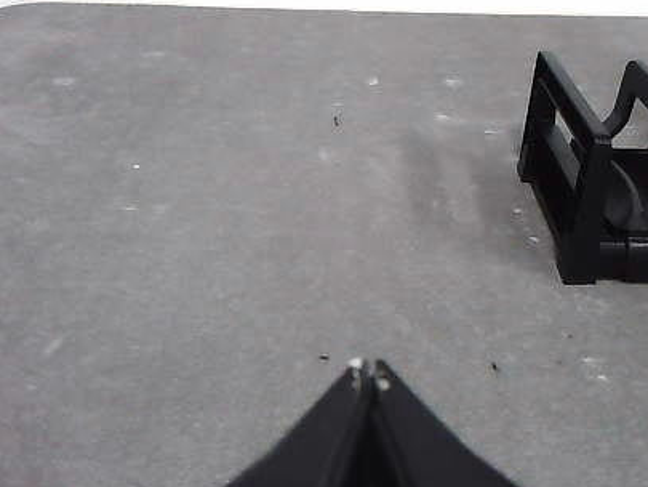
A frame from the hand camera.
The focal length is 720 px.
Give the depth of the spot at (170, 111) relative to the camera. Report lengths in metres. I'd estimate 0.526 metres.
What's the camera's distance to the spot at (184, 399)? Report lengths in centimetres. Depth: 29.0 centimetres.
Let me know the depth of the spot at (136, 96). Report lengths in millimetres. I'd say 546 millimetres.
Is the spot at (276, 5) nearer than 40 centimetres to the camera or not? no
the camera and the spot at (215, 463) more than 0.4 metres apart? no
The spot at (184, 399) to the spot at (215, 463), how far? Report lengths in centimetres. It comes to 3.5 centimetres.
